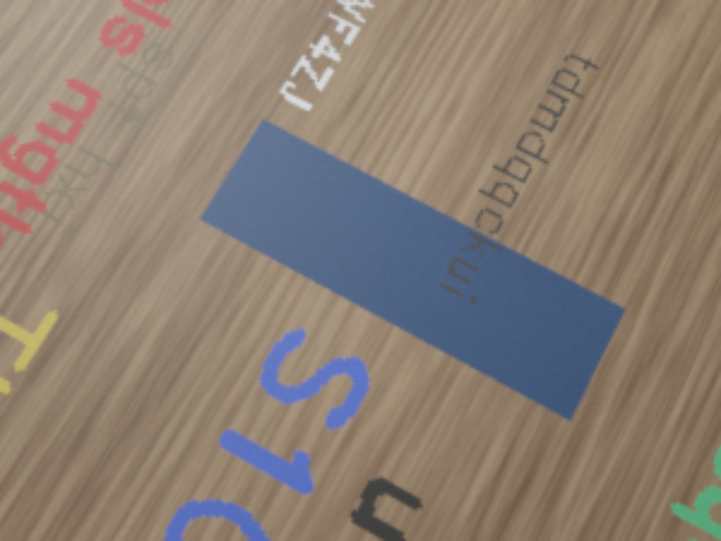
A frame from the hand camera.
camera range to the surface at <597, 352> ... 0.146 metres
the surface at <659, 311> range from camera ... 0.147 metres
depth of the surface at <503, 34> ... 0.157 metres
